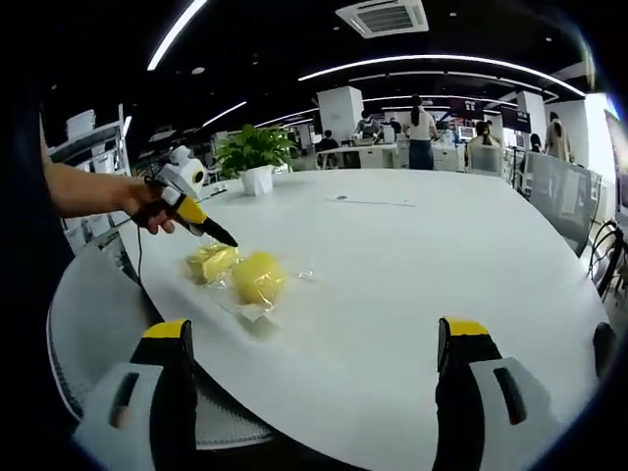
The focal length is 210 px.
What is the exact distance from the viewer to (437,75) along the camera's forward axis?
10.539 feet

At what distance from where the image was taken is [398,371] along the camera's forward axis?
150mm

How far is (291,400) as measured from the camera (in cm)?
13.9

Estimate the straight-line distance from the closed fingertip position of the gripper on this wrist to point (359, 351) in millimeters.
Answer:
93

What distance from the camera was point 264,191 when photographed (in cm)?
94.7

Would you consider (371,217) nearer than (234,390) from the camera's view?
No

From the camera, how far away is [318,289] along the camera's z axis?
0.286 metres

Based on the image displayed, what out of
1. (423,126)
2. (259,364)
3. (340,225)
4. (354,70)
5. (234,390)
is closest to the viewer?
(234,390)

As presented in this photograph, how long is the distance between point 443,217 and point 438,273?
24.2cm

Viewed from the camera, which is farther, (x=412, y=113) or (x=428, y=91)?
(x=428, y=91)

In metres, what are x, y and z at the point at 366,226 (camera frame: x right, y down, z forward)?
(0.118, -0.014, 0.465)

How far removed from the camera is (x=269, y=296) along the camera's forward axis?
0.267 meters

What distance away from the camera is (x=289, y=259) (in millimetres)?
375

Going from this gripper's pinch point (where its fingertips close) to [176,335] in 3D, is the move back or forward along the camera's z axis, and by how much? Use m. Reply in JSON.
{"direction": "back", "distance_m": 0.051}

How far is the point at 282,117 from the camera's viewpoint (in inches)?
208.66

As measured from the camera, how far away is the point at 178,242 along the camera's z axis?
21.48 inches

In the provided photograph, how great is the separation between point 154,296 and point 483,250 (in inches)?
24.82

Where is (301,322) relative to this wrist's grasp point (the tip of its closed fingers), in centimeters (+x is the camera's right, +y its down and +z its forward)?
(-2.7, 5.3, 10.6)

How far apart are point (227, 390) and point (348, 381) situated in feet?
0.396

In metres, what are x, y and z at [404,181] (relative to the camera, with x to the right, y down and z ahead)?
(0.398, -0.228, 0.841)

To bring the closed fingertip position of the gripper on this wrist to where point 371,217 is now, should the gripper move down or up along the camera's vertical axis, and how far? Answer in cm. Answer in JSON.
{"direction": "up", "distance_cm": 9.3}

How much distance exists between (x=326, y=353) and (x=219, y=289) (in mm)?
215

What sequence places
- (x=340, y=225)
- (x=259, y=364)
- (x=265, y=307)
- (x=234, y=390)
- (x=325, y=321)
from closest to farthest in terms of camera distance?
(x=234, y=390)
(x=259, y=364)
(x=325, y=321)
(x=265, y=307)
(x=340, y=225)

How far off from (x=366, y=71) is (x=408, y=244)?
5142 millimetres

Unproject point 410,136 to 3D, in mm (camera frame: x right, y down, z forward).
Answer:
(1261, -1261, 2320)

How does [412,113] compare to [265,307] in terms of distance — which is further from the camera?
[412,113]

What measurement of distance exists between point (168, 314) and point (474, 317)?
0.437m
